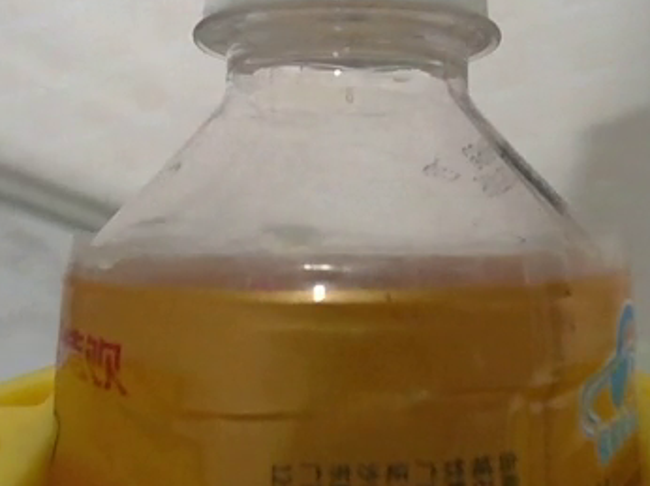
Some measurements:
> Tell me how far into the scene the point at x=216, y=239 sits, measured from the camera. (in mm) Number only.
71
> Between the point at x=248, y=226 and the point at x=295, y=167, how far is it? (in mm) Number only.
10
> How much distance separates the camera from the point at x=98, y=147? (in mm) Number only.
546
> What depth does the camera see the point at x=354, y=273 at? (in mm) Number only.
65
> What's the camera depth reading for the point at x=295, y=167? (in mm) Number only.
77
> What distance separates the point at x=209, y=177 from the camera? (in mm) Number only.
80
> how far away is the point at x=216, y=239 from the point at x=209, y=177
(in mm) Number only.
12
